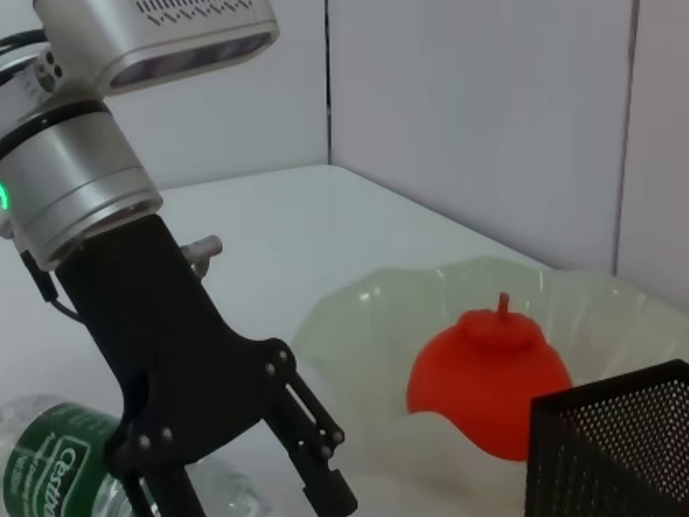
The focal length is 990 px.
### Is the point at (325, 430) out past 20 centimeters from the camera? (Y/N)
Y

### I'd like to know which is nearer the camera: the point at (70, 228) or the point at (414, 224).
The point at (70, 228)

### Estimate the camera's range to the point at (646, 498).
About 31.6 centimeters

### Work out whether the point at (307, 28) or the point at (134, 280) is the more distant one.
The point at (307, 28)

